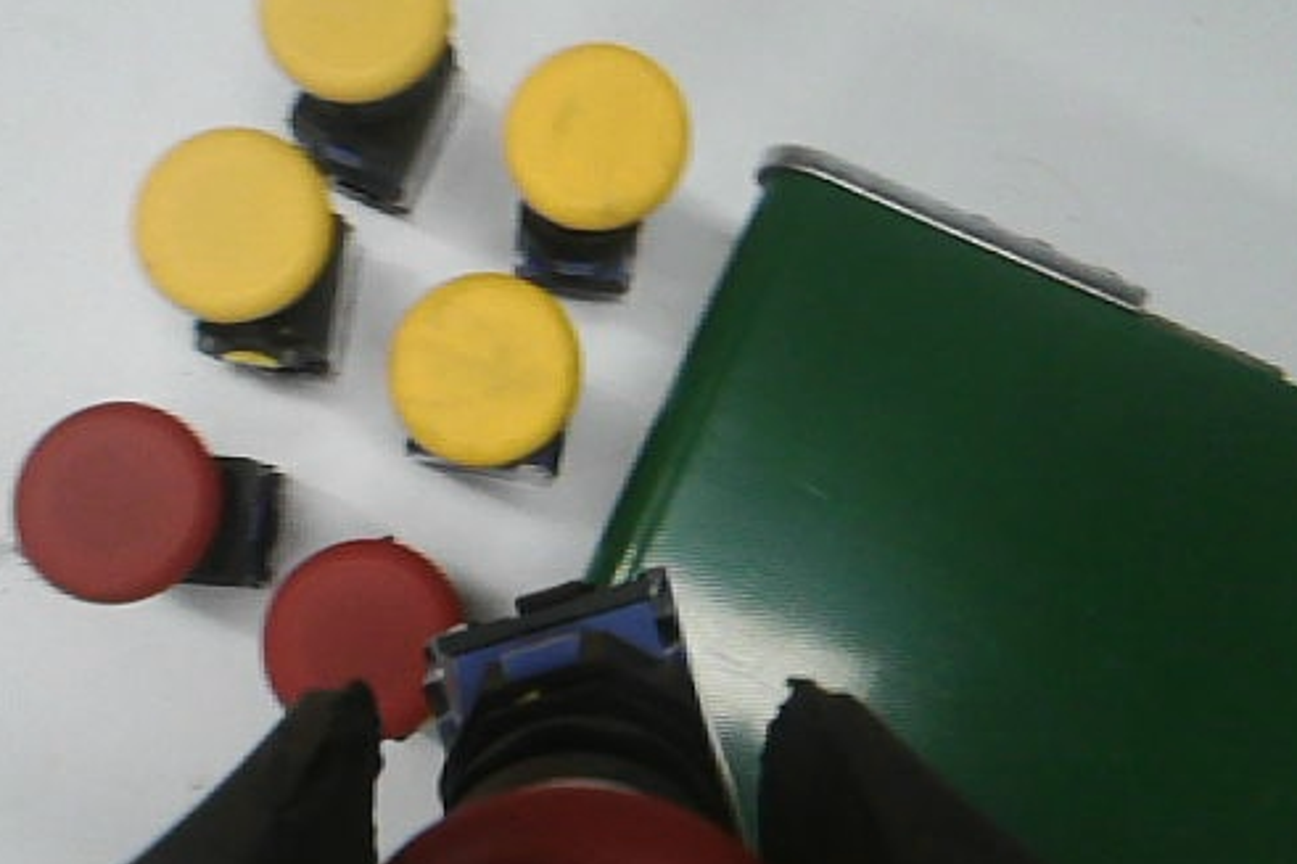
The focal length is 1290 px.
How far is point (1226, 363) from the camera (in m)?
0.26
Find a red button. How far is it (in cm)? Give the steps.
Position in the image: (117, 490)
Edges: (44, 576), (188, 432)
Size in pixels = sqrt((188 - 44)^2 + (576 - 432)^2) = 204 px
Physical size: about 3.7 cm
Depth = focal length * physical size / size in pixels = 1290 * 3.7 / 204 = 23.4 cm
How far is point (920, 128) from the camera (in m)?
0.34
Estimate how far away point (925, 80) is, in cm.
33.8
